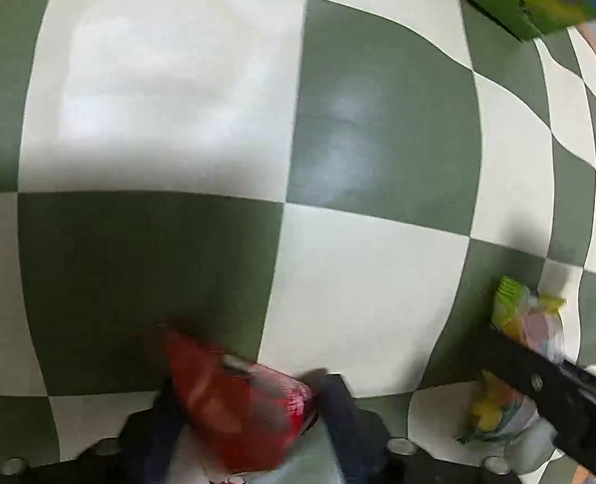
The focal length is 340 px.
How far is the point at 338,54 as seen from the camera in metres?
0.093

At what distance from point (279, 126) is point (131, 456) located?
92 mm

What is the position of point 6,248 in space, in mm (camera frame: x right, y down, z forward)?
(-83, -1, 70)

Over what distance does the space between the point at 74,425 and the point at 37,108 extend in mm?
105

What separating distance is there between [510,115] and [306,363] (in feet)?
0.441

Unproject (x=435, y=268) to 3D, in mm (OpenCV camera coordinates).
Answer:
(52, 9, 119)

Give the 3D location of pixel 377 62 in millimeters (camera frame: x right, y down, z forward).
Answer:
(28, -59, 98)

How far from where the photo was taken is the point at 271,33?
0.275 feet

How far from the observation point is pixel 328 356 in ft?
0.364

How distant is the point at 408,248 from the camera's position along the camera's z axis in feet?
0.371

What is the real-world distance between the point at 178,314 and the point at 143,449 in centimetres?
4.3

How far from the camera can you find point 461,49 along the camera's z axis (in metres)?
0.106

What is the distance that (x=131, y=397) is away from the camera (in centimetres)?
9.3

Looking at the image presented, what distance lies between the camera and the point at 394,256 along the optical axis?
0.112 metres

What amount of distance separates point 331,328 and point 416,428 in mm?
87

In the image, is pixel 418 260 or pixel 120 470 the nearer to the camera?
pixel 120 470

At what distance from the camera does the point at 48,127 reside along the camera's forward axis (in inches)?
2.68

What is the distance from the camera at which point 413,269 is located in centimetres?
11.5
